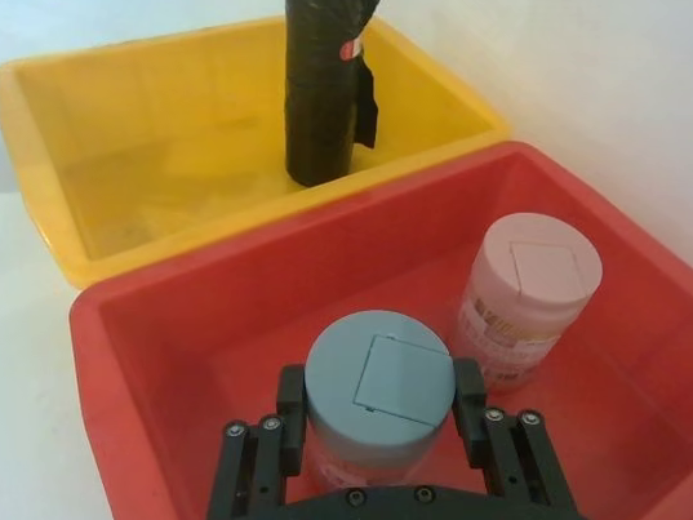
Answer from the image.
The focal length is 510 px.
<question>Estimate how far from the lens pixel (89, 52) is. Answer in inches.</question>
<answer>11.6</answer>
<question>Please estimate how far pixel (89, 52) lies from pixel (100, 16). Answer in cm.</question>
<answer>20.4</answer>
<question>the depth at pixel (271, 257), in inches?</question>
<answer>8.7</answer>
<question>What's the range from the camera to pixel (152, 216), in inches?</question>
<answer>12.2</answer>
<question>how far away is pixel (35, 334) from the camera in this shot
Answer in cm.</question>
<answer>25.4</answer>
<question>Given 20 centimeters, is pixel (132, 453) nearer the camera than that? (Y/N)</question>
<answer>Y</answer>
